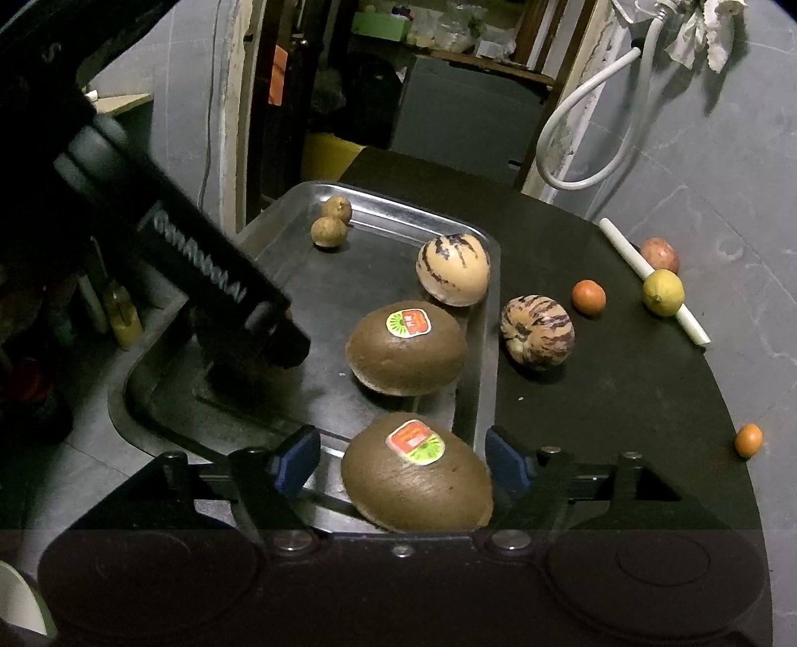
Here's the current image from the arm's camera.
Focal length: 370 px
The reddish fruit near x=660, y=254 is at a depth of 42.0 cm.
The camera sees the white stick near x=623, y=244 at a depth of 45.6 cm.
Between the orange fruit near x=589, y=296 and the striped pale melon near x=454, y=269, the lens is nearest to the striped pale melon.
distance from the stickered kiwi near x=416, y=473 to the yellow fruit near x=663, y=291 is roughly 37.3 cm
The camera is separated from the bench near x=613, y=398 by 26.1 cm.
Measured point to point, the darker striped melon near x=538, y=331 and the reddish fruit near x=660, y=254 are 35.2 cm apart.
The depth of the darker striped melon near x=538, y=331 is 22.8 cm.
